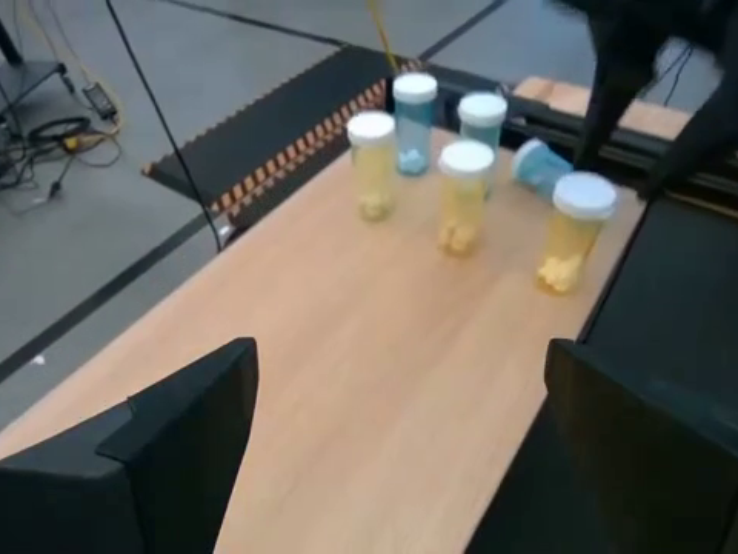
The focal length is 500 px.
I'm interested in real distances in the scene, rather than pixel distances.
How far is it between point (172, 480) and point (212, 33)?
11.287ft

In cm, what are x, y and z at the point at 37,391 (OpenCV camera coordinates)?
(-94.3, 32.6, 137.4)

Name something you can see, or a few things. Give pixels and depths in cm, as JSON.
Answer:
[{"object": "wooden shelf", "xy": [368, 354], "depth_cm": 24.5}]

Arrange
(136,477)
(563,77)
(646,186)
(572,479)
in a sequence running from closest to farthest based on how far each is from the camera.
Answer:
(136,477) < (646,186) < (572,479) < (563,77)

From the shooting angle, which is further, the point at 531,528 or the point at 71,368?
the point at 71,368

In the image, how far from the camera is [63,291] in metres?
1.637

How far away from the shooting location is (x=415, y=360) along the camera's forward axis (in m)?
0.241

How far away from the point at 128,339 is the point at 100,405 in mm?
38

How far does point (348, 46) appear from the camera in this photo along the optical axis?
2.797m

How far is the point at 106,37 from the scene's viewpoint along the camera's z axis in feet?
10.035

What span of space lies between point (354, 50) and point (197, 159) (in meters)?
1.204

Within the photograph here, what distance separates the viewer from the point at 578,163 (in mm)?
287

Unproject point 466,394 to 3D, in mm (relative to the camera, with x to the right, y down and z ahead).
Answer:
(44, 54, 228)

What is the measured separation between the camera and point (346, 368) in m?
0.240

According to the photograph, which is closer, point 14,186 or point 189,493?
point 189,493

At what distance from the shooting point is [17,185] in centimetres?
205.6

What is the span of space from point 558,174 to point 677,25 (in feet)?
0.329

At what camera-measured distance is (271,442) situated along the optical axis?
0.707 feet
